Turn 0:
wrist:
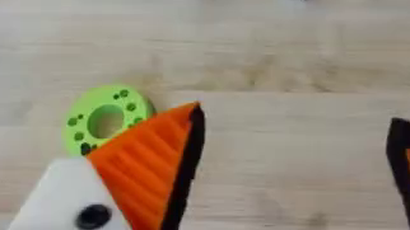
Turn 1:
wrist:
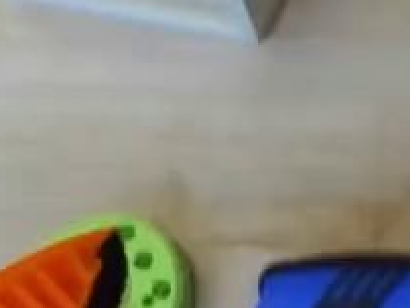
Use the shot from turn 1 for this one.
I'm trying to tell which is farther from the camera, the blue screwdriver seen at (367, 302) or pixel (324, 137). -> I think pixel (324, 137).
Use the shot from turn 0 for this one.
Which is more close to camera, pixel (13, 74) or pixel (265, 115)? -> Pixel (265, 115) is closest.
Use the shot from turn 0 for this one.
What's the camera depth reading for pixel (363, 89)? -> I'd say 46.1cm.
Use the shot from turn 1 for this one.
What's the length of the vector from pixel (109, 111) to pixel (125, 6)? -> They're about 7.0cm apart.
